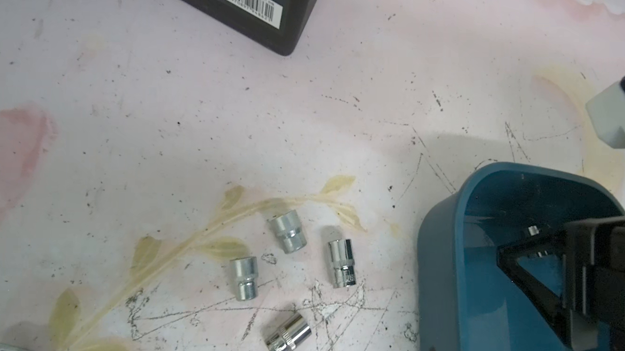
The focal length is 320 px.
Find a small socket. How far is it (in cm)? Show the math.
Pixel: (285, 224)
Edges: (281, 215), (296, 250)
Size in the image = √((296 − 281)² + (250 − 215)²) = 38 px
Actual size ≈ 2.3 cm
Distance from the camera = focal length × actual size ÷ size in the image = 320 × 2.3 ÷ 38 = 19.4 cm
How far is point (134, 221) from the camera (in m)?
0.19
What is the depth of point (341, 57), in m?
0.27
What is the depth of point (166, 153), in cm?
20.2
